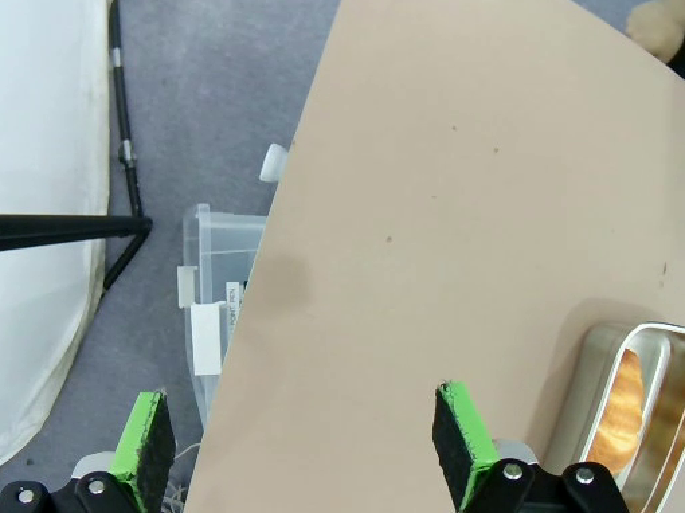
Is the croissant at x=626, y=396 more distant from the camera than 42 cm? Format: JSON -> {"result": false}
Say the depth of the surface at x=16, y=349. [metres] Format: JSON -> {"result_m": 0.891}
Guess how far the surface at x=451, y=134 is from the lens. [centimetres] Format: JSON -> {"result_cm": 30.5}
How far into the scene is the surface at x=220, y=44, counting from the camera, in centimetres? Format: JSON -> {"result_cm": 109.4}
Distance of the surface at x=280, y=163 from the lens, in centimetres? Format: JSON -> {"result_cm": 111.6}
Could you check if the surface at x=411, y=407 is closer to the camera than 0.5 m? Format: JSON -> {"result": true}
